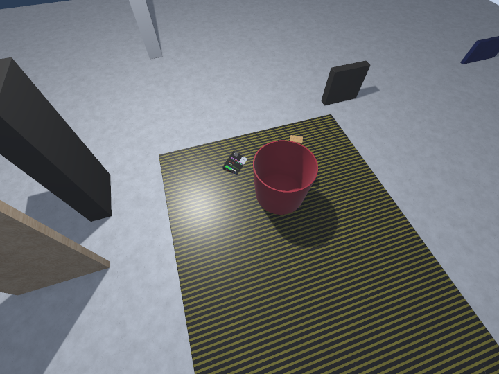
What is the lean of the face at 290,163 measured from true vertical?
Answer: 4 deg
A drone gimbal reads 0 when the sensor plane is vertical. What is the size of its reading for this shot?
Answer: 58 deg
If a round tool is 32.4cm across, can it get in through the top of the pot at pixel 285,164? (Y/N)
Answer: N
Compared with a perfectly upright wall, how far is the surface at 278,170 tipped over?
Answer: 7 deg
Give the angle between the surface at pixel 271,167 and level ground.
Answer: 86 deg
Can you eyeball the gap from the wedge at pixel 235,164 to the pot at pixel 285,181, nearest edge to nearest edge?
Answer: 10.2cm
